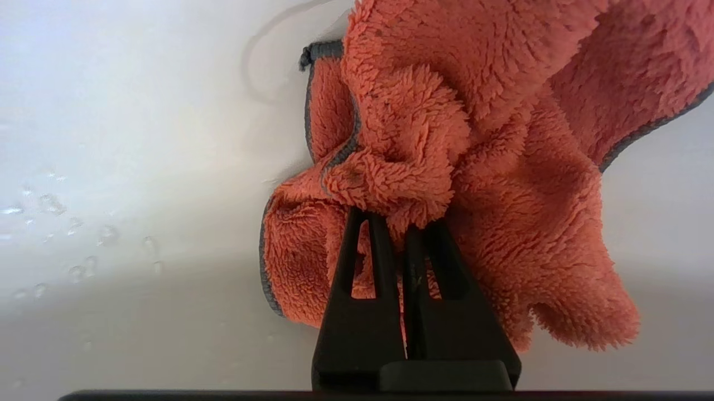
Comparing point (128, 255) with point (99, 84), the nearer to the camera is point (99, 84).
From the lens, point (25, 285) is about 16.1 cm away.
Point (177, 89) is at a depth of 13.7 cm.
